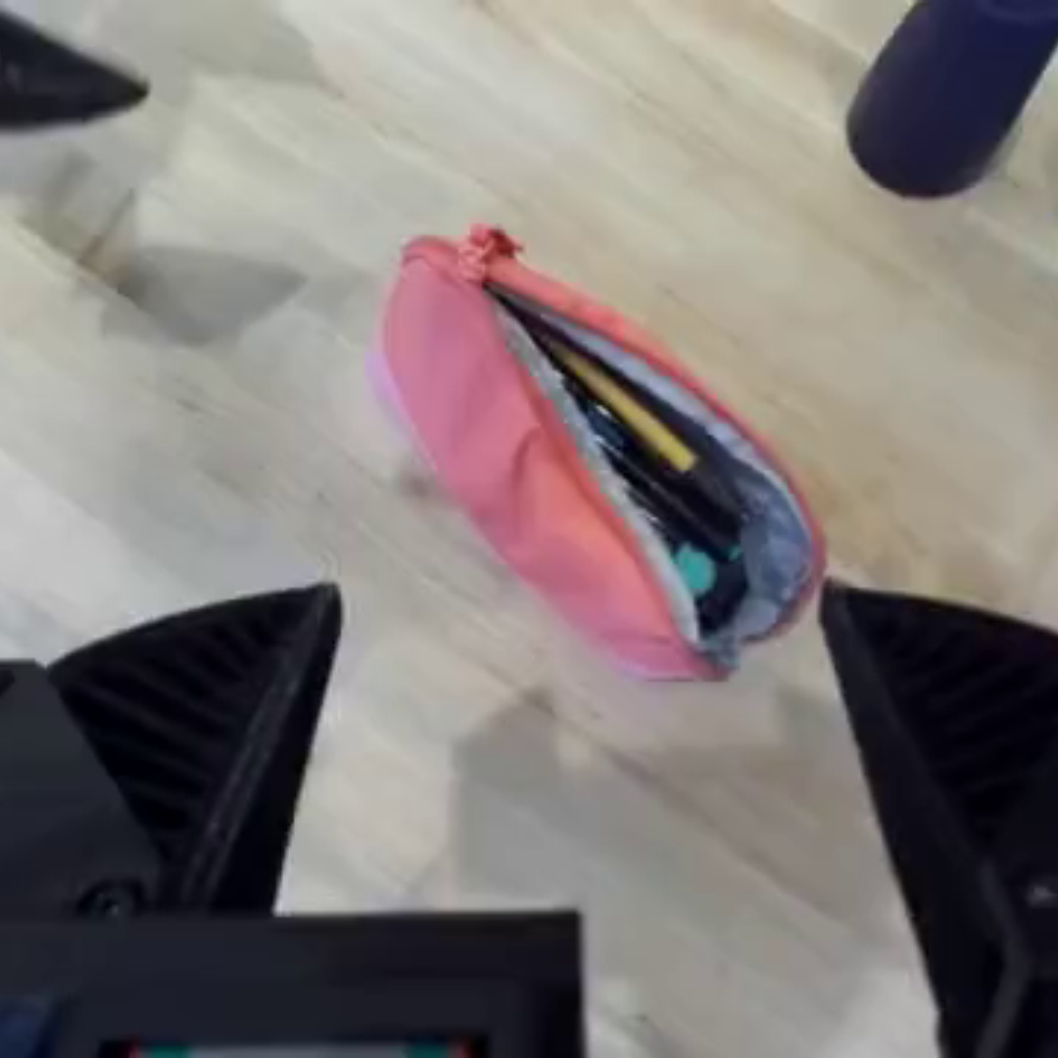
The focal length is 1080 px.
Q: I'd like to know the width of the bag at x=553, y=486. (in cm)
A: 11.3 cm
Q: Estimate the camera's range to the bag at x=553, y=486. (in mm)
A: 435 mm
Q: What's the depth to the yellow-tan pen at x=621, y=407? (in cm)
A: 46.2 cm
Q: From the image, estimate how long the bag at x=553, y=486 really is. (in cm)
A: 22.3 cm
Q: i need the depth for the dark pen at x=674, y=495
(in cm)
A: 47.1 cm
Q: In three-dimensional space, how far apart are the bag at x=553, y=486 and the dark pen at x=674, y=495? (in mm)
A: 63 mm
